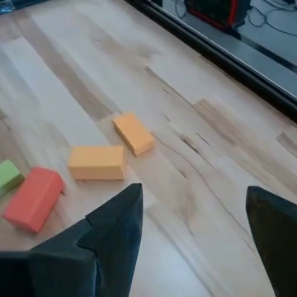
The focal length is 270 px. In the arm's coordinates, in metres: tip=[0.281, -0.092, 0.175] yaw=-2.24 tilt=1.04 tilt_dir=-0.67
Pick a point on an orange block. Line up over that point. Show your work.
Orange block: pixel (96, 162)
Going straight down, the gripper lands at: (183, 292)
Error right in the image ≈ -0.096 m
Error up in the image ≈ 0.124 m
Image right, in the arm's axes = (cos(yaw), sin(yaw)) = (cos(-2.24), sin(-2.24)) = (-0.620, -0.784)
Image up, in the arm's axes = (-sin(yaw), cos(yaw)) = (0.784, -0.620)
Move = error right × image right + error up × image up = -0.096 × (-0.620, -0.784) + 0.124 × (0.784, -0.620) = (0.157, -0.002) m
New position = tip + move = (0.281, -0.092) + (0.157, -0.002) = (0.438, -0.094) m
Distance to move = √(0.157² + (-0.002)²) = 0.157 m
Lined up already (within 0.02 m)? 0.157 ≥ 0.02, so no
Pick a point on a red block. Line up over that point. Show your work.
Red block: pixel (35, 198)
Going straight down, the gripper lands at: (183, 292)
Error right in the image ≈ -0.151 m
Error up in the image ≈ 0.078 m
Image right, in the arm's axes = (cos(yaw), sin(yaw)) = (cos(-2.24), sin(-2.24)) = (-0.620, -0.784)
Image up, in the arm's axes = (-sin(yaw), cos(yaw)) = (0.784, -0.620)
Move = error right × image right + error up × image up = -0.151 × (-0.620, -0.784) + 0.078 × (0.784, -0.620) = (0.155, 0.070) m
New position = tip + move = (0.281, -0.092) + (0.155, 0.070) = (0.436, -0.022) m
Distance to move = √(0.155² + 0.070²) = 0.170 m
Lined up already (within 0.02 m)? 0.170 ≥ 0.02, so no
